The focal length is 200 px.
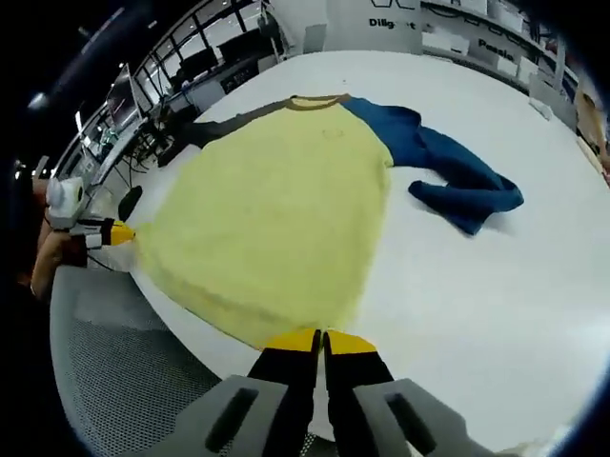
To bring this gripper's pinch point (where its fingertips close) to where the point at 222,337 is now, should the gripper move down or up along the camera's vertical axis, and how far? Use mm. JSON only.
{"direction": "down", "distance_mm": 39}

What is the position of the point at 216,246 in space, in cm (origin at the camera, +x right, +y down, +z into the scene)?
(-11.2, 0.9, 20.9)

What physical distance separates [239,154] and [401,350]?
1.096ft

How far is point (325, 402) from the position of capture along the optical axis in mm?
119

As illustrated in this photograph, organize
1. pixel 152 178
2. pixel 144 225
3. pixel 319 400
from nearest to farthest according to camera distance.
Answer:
1. pixel 319 400
2. pixel 144 225
3. pixel 152 178

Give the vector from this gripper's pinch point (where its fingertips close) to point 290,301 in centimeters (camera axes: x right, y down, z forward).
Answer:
(-3.3, -0.2, 3.6)

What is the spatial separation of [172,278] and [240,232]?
0.114m

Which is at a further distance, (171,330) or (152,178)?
(152,178)

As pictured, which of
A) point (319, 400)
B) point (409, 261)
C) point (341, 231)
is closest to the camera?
point (319, 400)

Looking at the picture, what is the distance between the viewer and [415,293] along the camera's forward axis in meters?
0.147

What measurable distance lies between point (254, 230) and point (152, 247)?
19.8 cm

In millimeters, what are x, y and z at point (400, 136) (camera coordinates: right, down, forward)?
(116, -139, 232)

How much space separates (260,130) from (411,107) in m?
0.278

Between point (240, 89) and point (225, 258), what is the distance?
0.697 meters

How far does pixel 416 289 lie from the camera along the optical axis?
148mm

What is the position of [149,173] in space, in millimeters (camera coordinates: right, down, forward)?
(-478, -185, 406)

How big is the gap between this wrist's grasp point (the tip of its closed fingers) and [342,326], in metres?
0.025

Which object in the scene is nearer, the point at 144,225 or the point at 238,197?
the point at 238,197

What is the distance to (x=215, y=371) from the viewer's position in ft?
0.475

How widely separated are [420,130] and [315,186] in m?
0.170

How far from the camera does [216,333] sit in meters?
0.163

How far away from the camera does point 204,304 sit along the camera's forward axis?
17.8 centimetres

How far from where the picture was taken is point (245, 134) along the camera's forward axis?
1.054 feet

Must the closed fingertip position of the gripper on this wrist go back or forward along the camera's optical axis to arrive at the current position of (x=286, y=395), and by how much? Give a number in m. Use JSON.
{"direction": "back", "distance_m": 0.074}

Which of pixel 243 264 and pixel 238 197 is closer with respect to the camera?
pixel 243 264

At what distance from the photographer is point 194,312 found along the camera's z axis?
176 mm

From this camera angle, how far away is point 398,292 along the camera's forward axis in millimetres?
151
